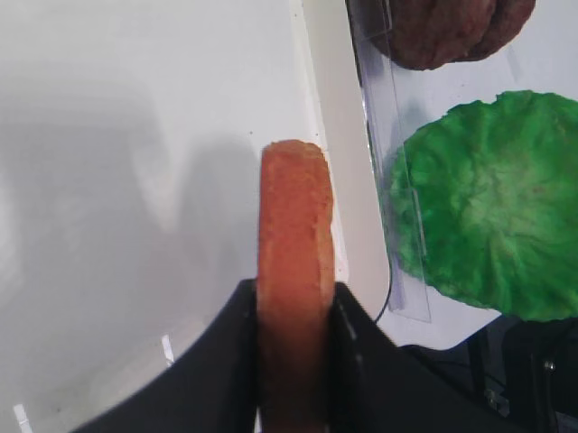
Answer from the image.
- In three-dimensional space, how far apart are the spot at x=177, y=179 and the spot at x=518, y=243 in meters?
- About 0.182 meters
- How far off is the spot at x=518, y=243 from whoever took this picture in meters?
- About 0.241 meters
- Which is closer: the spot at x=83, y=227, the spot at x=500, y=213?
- The spot at x=83, y=227
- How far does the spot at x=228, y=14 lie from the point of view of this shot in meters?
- About 0.214 meters
